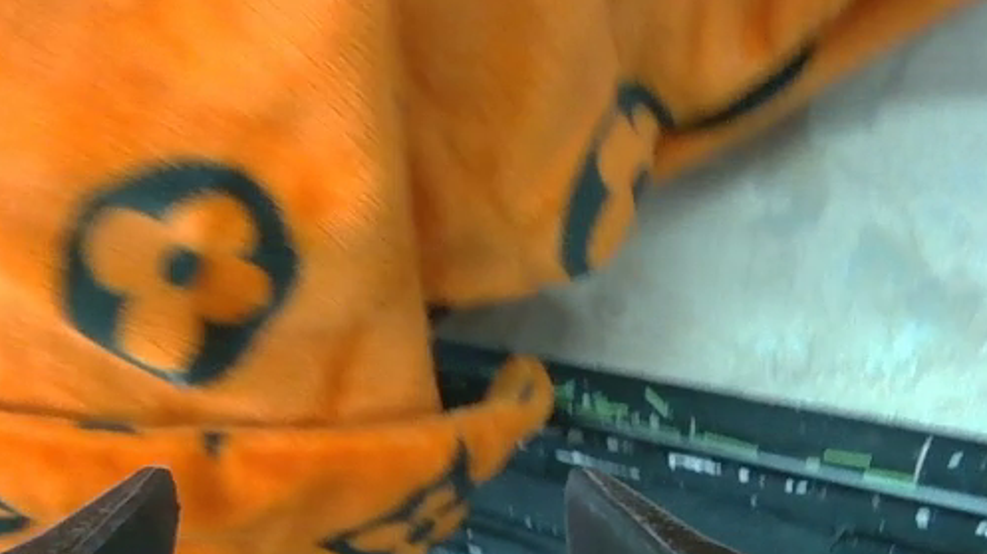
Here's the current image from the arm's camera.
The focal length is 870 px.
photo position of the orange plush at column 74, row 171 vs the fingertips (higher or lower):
higher
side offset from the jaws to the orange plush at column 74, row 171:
left 59 mm
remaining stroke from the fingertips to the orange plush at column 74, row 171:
62 mm
